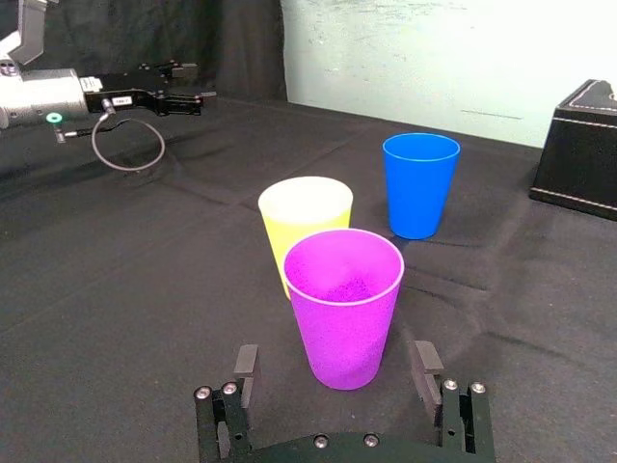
Give me the depth of the point at <105, 317>. About 11.4 in from the camera.
Quick check: how far is the point at <376, 112> from the point at <564, 315>? Roughly 30.3 in.
What depth does the camera see the point at <329, 313> at? About 7.0 in.
Let me know the depth of the point at <322, 45>. It's roughly 37.7 in from the lens.
